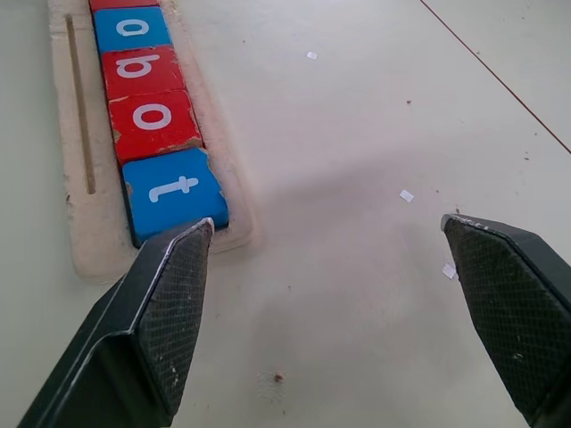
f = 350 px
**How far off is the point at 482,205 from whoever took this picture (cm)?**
15 cm

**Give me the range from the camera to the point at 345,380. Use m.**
0.11 m

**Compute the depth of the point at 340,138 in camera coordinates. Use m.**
0.16 m

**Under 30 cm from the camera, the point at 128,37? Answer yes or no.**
yes

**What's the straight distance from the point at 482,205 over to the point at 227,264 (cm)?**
11 cm

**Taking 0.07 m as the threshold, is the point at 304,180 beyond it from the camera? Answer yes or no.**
yes

